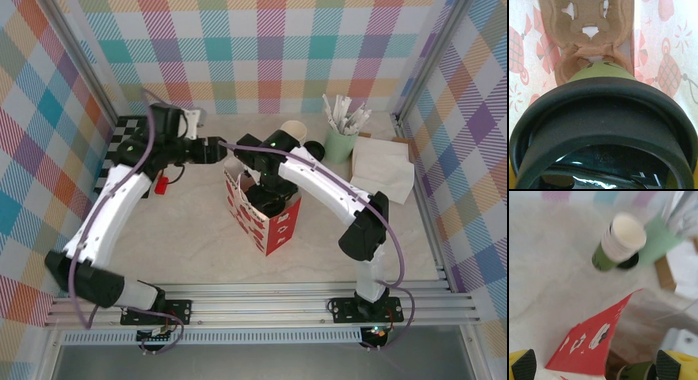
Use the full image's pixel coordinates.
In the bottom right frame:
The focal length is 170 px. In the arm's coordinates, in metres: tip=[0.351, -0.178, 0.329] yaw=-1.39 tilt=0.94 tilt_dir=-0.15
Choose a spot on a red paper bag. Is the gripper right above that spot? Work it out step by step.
Red paper bag: pixel (593, 339)
Spot straight below the gripper: (535, 366)
Gap right in the image ≈ 0.047 m
Gap up in the image ≈ 0.029 m
Image right, in the arm's axes = (cos(yaw), sin(yaw)) = (cos(-1.39), sin(-1.39)) = (0.180, -0.984)
Image up, in the arm's axes = (-sin(yaw), cos(yaw)) = (0.984, 0.180)
Move = gap right * image right + gap up * image up = 0.047 * (0.180, -0.984) + 0.029 * (0.984, 0.180) = (0.037, -0.041) m
Target = tip + move = (0.351, -0.178) + (0.037, -0.041) = (0.388, -0.219) m
Distance to move = sqrt(0.037^2 + (-0.041)^2) = 0.055 m
Lined up (within 0.02 m)? 0.055 >= 0.02, so no
